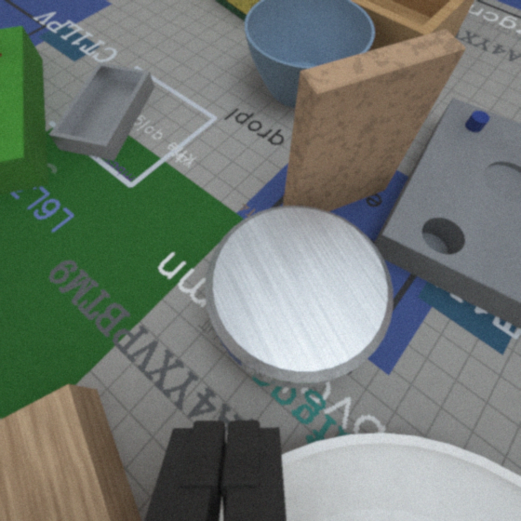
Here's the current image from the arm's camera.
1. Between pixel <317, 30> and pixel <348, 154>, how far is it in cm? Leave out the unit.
14.8
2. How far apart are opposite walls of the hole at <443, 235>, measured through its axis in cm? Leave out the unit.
2.2
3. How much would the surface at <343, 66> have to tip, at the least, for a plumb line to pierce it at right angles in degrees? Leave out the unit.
0
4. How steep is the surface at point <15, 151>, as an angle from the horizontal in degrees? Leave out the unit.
0
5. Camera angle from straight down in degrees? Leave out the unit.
25
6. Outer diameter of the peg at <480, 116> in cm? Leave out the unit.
1.0
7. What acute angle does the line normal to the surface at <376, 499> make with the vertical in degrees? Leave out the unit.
18
